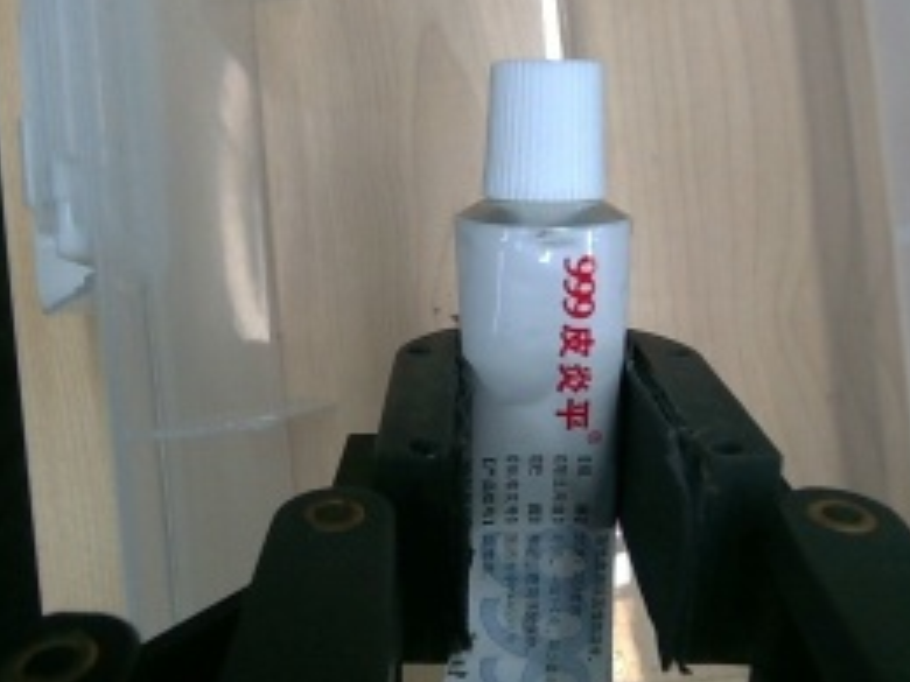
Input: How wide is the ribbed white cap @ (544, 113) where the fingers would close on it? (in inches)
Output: That'd be about 0.5in.
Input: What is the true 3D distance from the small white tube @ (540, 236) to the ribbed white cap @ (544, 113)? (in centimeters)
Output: Straight line: 1.5cm.
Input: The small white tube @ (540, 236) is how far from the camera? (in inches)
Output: It's 3.4in away.
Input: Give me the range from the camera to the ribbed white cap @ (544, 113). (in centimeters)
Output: About 8.9cm from the camera.
